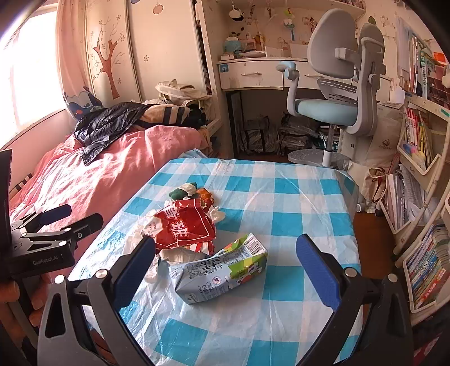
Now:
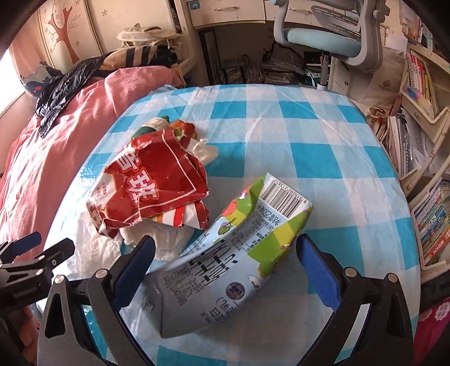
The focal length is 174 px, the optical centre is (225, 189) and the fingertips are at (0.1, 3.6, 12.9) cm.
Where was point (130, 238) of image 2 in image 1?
[166, 256]
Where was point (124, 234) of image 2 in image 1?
[161, 253]
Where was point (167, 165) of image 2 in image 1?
[195, 220]
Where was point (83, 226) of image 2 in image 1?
[130, 245]
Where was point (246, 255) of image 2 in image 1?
[227, 266]
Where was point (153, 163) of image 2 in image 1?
[187, 217]
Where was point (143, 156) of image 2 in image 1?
[182, 213]
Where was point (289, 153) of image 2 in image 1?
[270, 219]
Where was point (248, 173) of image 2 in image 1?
[241, 230]
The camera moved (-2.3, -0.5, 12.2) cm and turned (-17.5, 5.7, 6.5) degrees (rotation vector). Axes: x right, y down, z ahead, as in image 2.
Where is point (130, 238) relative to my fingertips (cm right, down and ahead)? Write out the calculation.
In image 1: (166, 256)
Lens distortion: too large to triangulate
Depth: about 13.7 cm
Right of the camera: about -8.6 cm
Down from the camera: about 4.5 cm
Offset = (right, down, depth) - fingertips = (-8.6, 4.5, 13.7) - (0.1, 3.6, 12.9) = (-8.7, 0.9, 0.8) cm
Between the fingers? no
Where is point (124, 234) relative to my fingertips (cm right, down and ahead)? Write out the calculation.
In image 1: (161, 253)
Lens distortion: too large to triangulate
Depth: about 13.7 cm
Right of the camera: about -9.3 cm
Down from the camera: about 4.2 cm
Offset = (right, down, depth) - fingertips = (-9.3, 4.2, 13.7) - (0.1, 3.6, 12.9) = (-9.4, 0.6, 0.8) cm
Between the fingers? no
